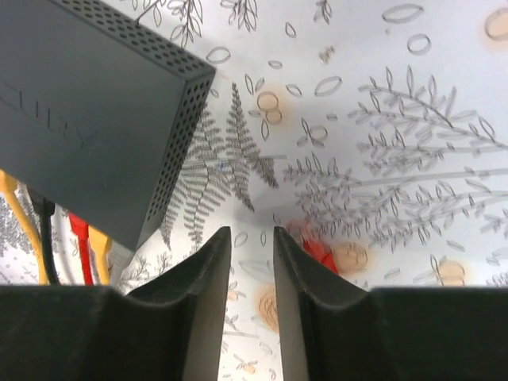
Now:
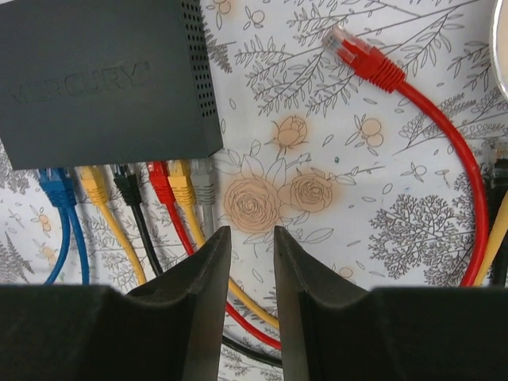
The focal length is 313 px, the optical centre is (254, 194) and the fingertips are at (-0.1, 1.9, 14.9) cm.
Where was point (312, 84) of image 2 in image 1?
[381, 216]
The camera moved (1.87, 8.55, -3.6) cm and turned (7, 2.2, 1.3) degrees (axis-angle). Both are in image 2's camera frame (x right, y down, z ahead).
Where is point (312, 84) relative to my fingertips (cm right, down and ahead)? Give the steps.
In image 1: (381, 216)
Lens distortion: small
Without the rotation = (381, 216) rotated by (-7, -2.2, -1.3) degrees = (370, 252)
Disparity in y = 252 − 84 = 168 px
Pixels from centre = 252 − 194 = 58 px
Depth = (focal length × move down − pixels from centre × move ahead) ÷ disparity = (313 × 8.55 − 58 × (-3.6)) ÷ 168 = (2676.15 − (-208.8)) ÷ 168 = 2884.95 ÷ 168 = 17.2 cm
Right of the camera = (x − centre x) × depth ÷ focal length = (312 − 254) × 17.2 ÷ 313 = 3.2 cm
Down from the camera = (y − centre y) × depth ÷ focal length = (84 − 194) × 17.2 ÷ 313 = -6.0 cm
Offset = (right, down, depth) − fingertips = (3.2, -6.0, 17.2) − (-0.1, 1.9, 14.9) = (3.3, -7.9, 2.3) cm
Between the fingers? no
